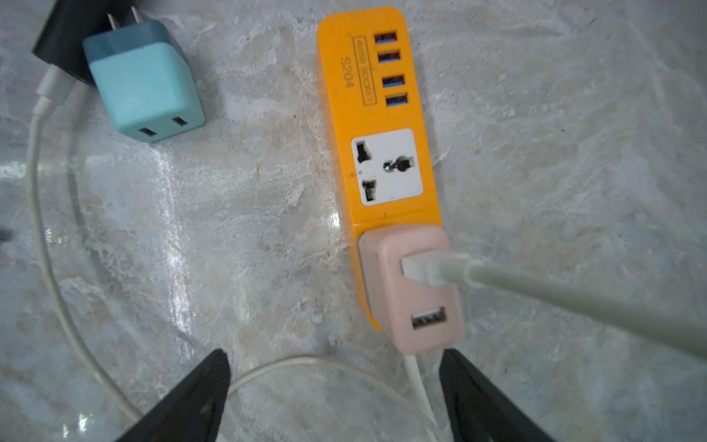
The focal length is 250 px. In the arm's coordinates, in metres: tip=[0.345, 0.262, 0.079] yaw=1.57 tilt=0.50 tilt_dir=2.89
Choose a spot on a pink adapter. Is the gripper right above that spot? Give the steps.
Pink adapter: at (414, 294)
Spot straight below the gripper: (326, 308)
Gap right in the image ~ 0.024 m
Gap up in the image ~ 0.028 m
Image right, in the arm's axes = (cos(yaw), sin(yaw)) = (cos(1.57), sin(1.57)) = (0.001, 1.000)
Image up, in the arm's axes = (-sin(yaw), cos(yaw)) = (-1.000, 0.001)
Move = gap right * image right + gap up * image up = 0.024 * (0.001, 1.000) + 0.028 * (-1.000, 0.001) = (-0.028, 0.024) m
New position = tip + move = (0.345, 0.262) + (-0.028, 0.024) = (0.317, 0.286) m
Length of the move = sqrt((-0.028)**2 + 0.024**2) = 0.037 m
Lined up (within 0.02 m)? 0.037 >= 0.02, so no
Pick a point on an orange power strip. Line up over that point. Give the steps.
Orange power strip: at (377, 115)
Spot straight below the gripper: (326, 308)
Gap right in the image ~ 0.023 m
Gap up in the image ~ 0.103 m
Image right, in the arm's axes = (cos(yaw), sin(yaw)) = (cos(1.57), sin(1.57)) = (0.001, 1.000)
Image up, in the arm's axes = (-sin(yaw), cos(yaw)) = (-1.000, 0.001)
Move = gap right * image right + gap up * image up = 0.023 * (0.001, 1.000) + 0.103 * (-1.000, 0.001) = (-0.103, 0.023) m
New position = tip + move = (0.345, 0.262) + (-0.103, 0.023) = (0.242, 0.285) m
Length of the move = sqrt((-0.103)**2 + 0.023**2) = 0.106 m
Lined up already (within 0.02 m)? 0.106 >= 0.02, so no
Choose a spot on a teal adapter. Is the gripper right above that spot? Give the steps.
Teal adapter: at (141, 88)
Spot straight below the gripper: (326, 308)
Gap right in the image ~ -0.095 m
Gap up in the image ~ 0.113 m
Image right, in the arm's axes = (cos(yaw), sin(yaw)) = (cos(1.57), sin(1.57)) = (0.001, 1.000)
Image up, in the arm's axes = (-sin(yaw), cos(yaw)) = (-1.000, 0.001)
Move = gap right * image right + gap up * image up = -0.095 * (0.001, 1.000) + 0.113 * (-1.000, 0.001) = (-0.113, -0.095) m
New position = tip + move = (0.345, 0.262) + (-0.113, -0.095) = (0.232, 0.167) m
Length of the move = sqrt((-0.113)**2 + (-0.095)**2) = 0.148 m
Lined up (within 0.02 m)? 0.148 >= 0.02, so no
